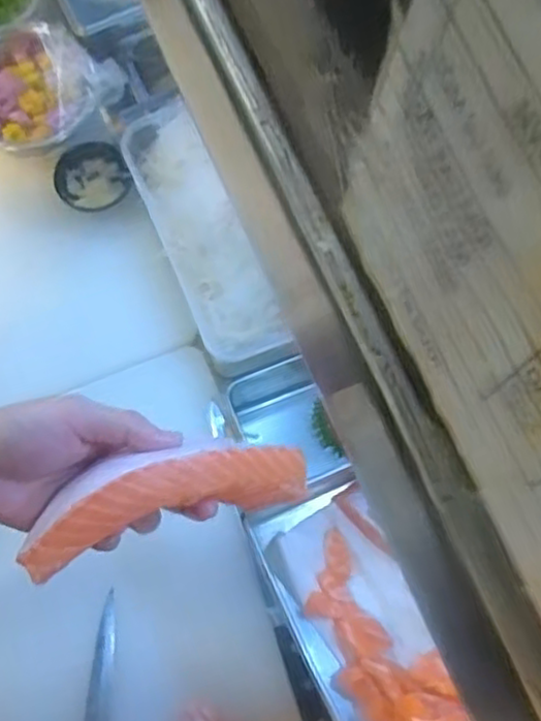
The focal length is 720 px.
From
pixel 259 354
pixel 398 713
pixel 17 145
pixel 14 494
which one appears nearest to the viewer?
pixel 14 494

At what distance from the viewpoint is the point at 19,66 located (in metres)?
0.722

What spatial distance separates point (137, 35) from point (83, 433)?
49.2cm

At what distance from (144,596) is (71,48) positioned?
1.704 ft

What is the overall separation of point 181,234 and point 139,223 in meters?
0.056

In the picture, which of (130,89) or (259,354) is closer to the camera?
(259,354)

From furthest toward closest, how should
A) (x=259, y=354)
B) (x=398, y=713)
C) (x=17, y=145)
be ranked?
(x=17, y=145) > (x=259, y=354) > (x=398, y=713)

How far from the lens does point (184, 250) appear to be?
2.185ft

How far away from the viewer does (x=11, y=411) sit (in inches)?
15.78

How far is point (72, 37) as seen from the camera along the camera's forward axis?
2.386 feet

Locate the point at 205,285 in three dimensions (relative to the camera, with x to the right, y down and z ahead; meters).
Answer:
(-0.058, -0.063, 0.653)

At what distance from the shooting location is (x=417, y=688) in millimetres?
475

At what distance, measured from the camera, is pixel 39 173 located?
0.754 metres

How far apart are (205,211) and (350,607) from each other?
0.361 metres

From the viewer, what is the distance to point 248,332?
63.4 centimetres

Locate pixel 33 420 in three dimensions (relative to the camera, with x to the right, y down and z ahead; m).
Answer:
(-0.134, 0.034, 0.396)

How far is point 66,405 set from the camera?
1.310 feet

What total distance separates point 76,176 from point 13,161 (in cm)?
7.9

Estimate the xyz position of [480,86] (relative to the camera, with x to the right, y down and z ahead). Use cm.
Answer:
(2.2, -2.9, 9.1)

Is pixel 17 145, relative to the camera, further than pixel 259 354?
Yes

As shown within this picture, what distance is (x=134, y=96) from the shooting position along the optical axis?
28.91 inches

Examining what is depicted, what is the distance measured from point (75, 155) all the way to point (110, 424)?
414mm

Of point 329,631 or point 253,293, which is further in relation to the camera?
point 253,293
